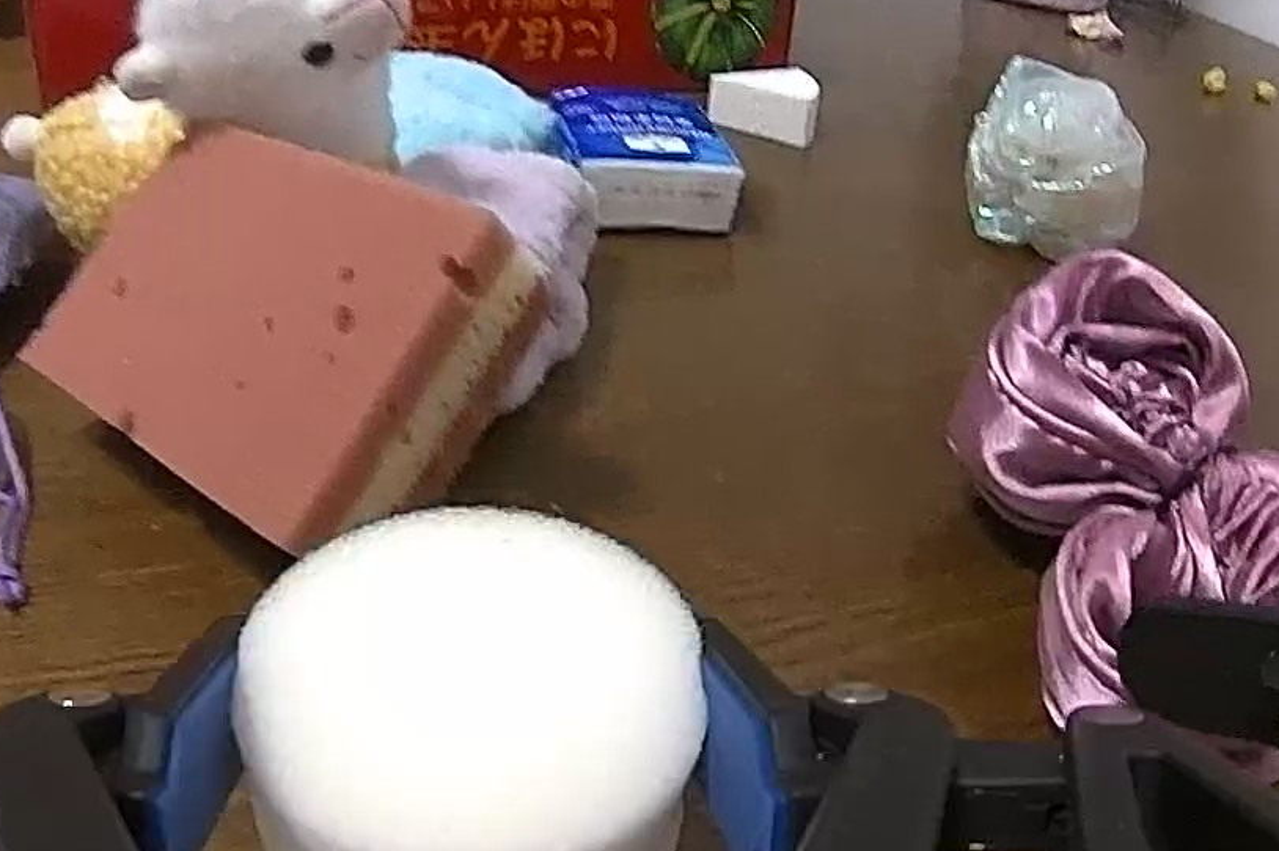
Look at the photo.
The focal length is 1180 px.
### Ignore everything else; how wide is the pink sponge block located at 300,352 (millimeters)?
That'd be about 70 millimeters.

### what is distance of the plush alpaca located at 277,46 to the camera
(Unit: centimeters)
Roughly 24.6 centimeters from the viewpoint.

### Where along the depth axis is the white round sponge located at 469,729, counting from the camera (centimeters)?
Somewhere near 11.9 centimeters.

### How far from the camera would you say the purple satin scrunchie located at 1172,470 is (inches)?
Approximately 7.4 inches.

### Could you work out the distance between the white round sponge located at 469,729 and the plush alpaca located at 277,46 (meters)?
I'd say 0.170 meters.

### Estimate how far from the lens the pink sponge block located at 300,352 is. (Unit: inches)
I'd say 8.3 inches.

